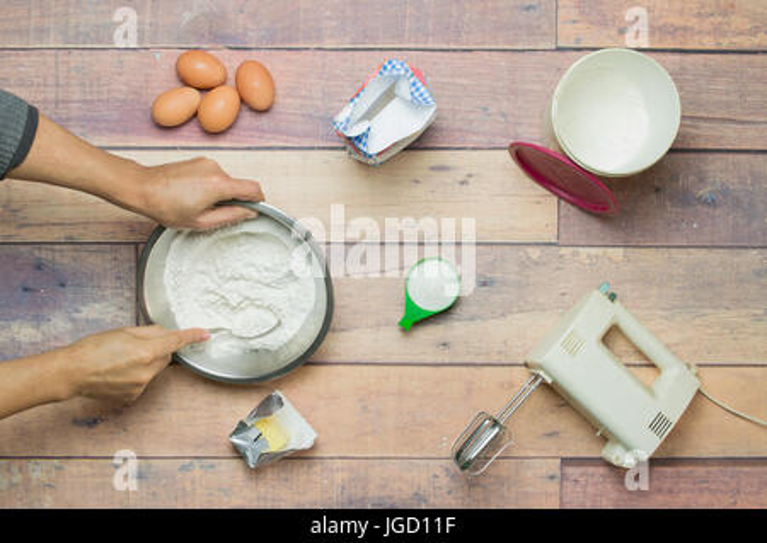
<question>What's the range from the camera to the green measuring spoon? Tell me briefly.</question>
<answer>Around 116.8 centimeters.</answer>
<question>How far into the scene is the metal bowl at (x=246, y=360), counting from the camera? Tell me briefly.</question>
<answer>About 114.6 centimeters.</answer>
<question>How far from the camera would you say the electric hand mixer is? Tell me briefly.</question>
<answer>That's 113.1 centimeters.</answer>
